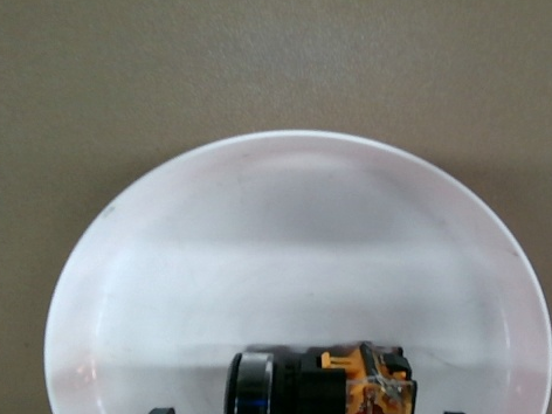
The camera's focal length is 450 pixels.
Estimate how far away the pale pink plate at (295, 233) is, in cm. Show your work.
True size ≈ 18.0 cm
Edge pixels: (46, 333), (551, 333)
Apparent size = 551 - 46 = 505 px
Depth = focal length × true size / apparent size = 450 × 18.0 / 505 = 16.0 cm
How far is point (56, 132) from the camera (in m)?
0.159
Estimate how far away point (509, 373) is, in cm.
18.1
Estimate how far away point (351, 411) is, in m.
0.158
